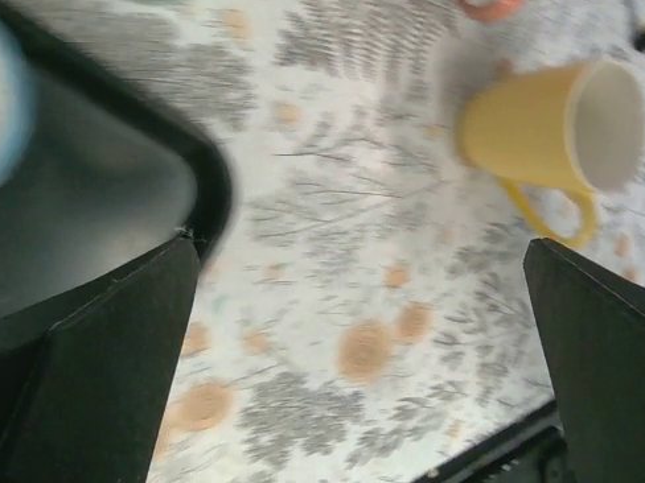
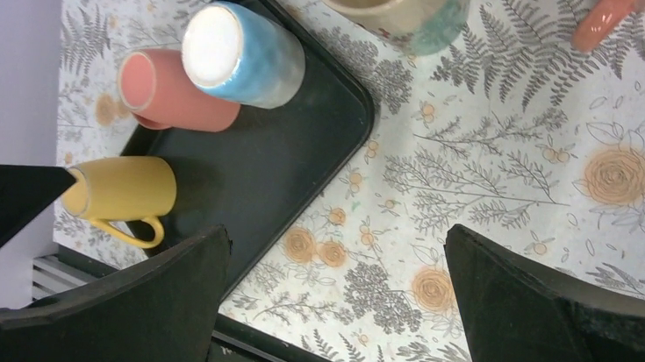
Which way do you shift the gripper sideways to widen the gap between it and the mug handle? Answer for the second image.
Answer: left
